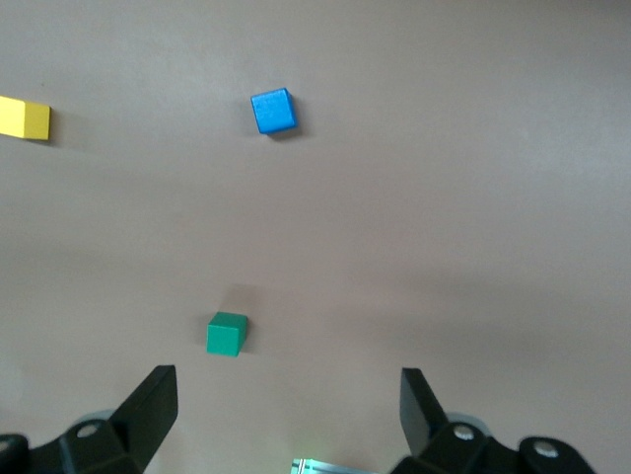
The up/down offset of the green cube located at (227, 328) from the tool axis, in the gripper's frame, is 0.11 m down.
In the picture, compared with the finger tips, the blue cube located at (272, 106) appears higher.
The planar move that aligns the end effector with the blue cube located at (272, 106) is 0.04 m to the left and 0.19 m up.
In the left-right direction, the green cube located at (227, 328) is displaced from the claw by 0.12 m to the left.
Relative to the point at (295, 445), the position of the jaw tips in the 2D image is higher.
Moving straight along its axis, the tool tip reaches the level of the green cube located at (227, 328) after 0.38 m.
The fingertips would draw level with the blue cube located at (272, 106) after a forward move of 0.36 m.
